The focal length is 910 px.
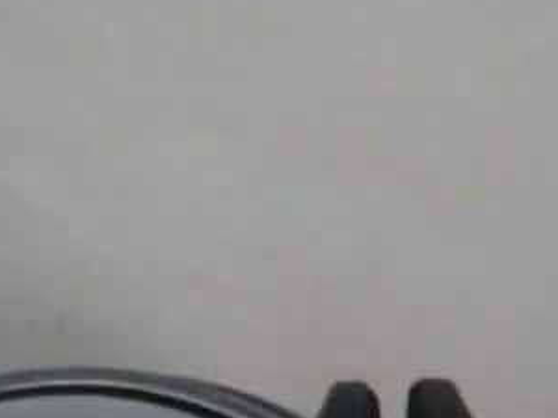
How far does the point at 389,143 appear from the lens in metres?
0.221

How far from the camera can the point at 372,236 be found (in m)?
0.216

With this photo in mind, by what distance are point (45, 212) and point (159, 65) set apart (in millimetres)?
48

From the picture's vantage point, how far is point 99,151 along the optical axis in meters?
0.245

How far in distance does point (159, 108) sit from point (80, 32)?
0.111ft

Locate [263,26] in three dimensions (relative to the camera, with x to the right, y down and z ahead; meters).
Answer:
(-0.004, -0.047, 0.240)

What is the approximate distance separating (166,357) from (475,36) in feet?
0.354

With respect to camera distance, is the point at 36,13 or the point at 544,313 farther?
the point at 36,13

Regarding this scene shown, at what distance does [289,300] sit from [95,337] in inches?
1.93

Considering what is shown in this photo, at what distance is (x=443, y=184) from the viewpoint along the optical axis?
21.4 centimetres

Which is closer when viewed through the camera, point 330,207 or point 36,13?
point 330,207

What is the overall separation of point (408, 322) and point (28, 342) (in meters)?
0.095

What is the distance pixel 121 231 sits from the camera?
236mm

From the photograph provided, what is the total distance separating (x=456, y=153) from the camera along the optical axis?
215 millimetres

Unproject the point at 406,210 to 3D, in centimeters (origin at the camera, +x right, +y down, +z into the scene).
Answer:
(3.0, 0.0, 21.5)

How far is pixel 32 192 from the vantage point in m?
0.248

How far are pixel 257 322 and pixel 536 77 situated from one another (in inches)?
3.49

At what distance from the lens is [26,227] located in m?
0.245

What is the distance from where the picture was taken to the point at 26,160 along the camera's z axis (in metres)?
0.251

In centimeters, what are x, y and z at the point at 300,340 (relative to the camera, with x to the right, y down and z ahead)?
(0.5, 3.1, 21.4)
